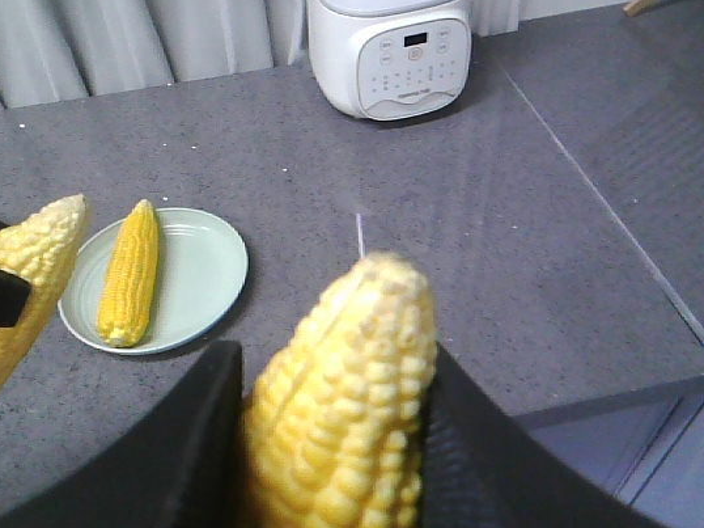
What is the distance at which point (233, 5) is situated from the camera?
2.900 feet

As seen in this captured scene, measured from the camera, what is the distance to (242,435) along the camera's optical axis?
113mm

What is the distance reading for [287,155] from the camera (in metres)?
0.832

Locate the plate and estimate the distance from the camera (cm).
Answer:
(207,278), 68.9 cm

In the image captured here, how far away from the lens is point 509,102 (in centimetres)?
88.3

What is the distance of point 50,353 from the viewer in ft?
2.100

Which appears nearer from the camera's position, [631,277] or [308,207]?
[631,277]

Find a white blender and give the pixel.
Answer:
[390,25]

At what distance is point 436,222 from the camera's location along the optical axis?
2.426 ft

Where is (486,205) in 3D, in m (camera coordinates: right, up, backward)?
(0.155, 0.069, -0.755)

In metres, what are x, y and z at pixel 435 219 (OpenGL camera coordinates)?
(0.095, 0.051, -0.743)

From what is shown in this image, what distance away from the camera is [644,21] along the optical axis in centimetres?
100.4

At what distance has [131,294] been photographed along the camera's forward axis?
633mm

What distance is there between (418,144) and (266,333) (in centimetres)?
33.6

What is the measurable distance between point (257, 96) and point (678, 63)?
59.7cm

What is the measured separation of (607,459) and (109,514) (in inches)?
33.07

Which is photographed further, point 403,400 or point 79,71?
point 79,71

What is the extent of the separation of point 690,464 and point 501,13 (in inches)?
26.38

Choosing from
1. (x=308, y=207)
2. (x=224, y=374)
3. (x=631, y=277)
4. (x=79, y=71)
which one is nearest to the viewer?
(x=224, y=374)
